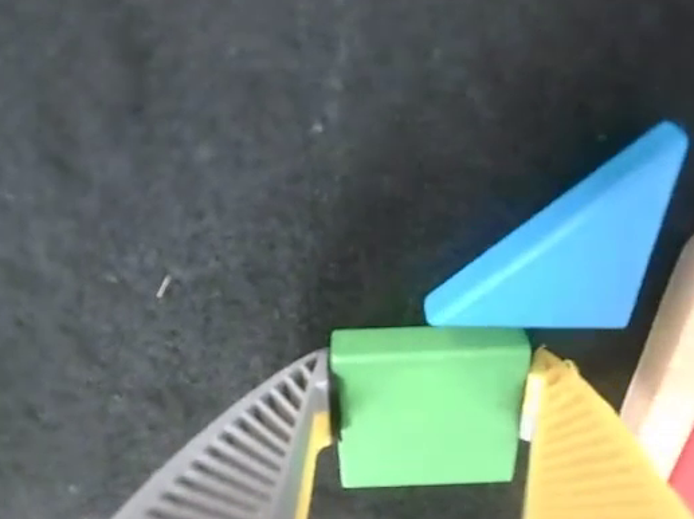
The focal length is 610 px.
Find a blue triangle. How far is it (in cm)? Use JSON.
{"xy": [569, 270], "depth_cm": 10.4}
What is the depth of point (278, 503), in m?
0.09
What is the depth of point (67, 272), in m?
0.10
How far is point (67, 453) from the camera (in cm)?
13.1
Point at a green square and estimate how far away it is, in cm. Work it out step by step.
Location: (430, 396)
Edges: (341, 408), (519, 403)
Apparent span = sqrt((519 - 341)^2 + (408 - 403)^2) = 178 px
Actual span: about 3.4 cm
Distance from the camera = focal length * actual span / apparent span = 610 * 3.4 / 178 = 11.7 cm
